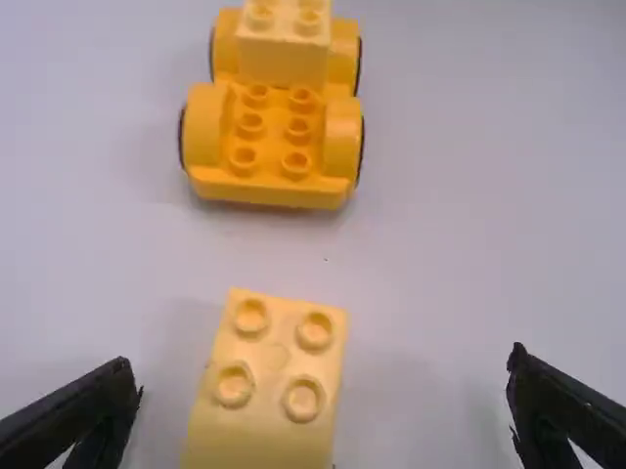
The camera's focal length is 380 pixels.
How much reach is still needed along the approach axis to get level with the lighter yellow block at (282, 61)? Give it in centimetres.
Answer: 7.7
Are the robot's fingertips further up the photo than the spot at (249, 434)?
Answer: yes
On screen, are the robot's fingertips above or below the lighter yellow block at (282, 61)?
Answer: below
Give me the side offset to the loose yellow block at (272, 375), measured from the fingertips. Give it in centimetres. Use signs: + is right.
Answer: -1.2
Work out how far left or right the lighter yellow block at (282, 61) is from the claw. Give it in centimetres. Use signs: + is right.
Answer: -1.4
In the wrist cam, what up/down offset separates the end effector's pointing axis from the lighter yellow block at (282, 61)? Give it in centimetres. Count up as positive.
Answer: +7.0
